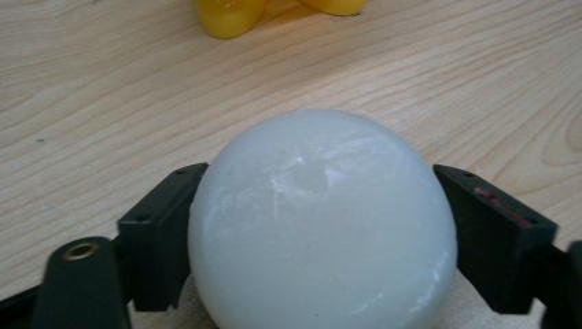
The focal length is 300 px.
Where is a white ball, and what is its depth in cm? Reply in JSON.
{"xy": [321, 243], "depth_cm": 6.4}
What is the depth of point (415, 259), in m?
0.064
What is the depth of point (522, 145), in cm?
12.2
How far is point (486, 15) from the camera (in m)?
0.158
